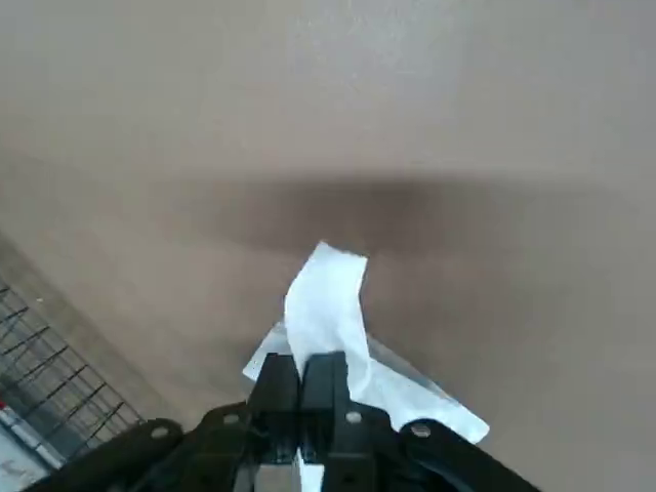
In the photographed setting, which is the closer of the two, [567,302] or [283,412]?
[283,412]

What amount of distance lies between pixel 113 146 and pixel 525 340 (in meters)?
0.199

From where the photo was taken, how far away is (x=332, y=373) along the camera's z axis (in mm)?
130

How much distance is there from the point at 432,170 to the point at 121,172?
136mm

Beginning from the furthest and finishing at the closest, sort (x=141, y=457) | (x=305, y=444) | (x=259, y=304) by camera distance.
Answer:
(x=259, y=304) → (x=305, y=444) → (x=141, y=457)

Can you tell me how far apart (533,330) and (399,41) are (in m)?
0.129

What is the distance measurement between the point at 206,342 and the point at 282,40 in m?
0.142

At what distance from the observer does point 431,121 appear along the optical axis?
0.150 meters

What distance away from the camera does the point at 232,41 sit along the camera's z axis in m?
0.153

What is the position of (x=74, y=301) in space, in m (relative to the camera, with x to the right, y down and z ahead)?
(-0.133, 0.027, 0.203)

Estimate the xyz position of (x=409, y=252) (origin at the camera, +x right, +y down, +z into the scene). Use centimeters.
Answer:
(3.3, 0.1, 16.7)

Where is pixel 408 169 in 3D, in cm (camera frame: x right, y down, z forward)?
(3.1, -3.2, 15.7)

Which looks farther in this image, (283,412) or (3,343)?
(3,343)

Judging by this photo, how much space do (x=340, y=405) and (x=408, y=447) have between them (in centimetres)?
2.3

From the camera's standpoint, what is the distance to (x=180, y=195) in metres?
0.176

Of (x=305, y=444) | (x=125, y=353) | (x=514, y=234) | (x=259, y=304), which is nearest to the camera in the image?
(x=305, y=444)

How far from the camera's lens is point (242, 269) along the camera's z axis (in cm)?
18.2

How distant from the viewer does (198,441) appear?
94 millimetres

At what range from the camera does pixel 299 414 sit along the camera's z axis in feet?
0.362

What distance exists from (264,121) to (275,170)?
2.0 centimetres

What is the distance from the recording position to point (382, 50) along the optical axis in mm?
146

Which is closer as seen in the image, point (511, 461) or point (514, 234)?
point (514, 234)

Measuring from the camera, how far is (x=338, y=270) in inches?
6.67
